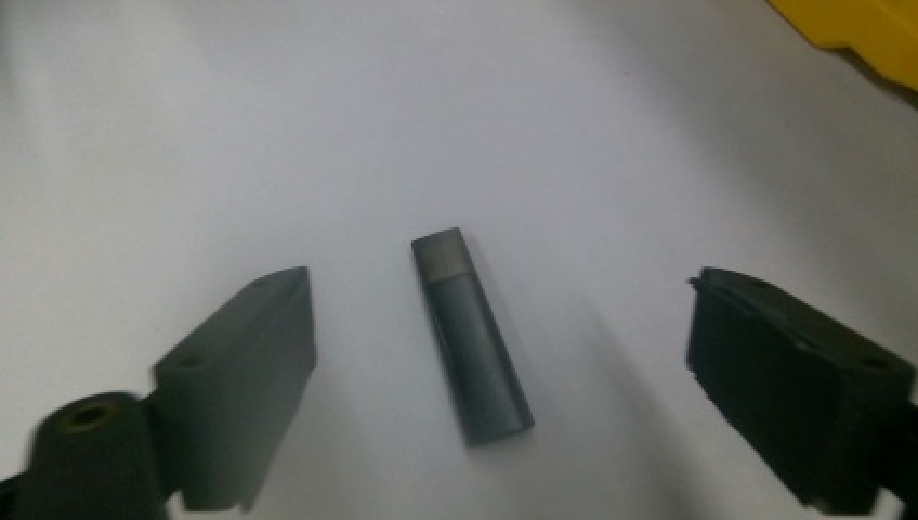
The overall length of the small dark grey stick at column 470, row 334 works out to 61 mm.
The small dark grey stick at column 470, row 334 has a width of 17 mm.
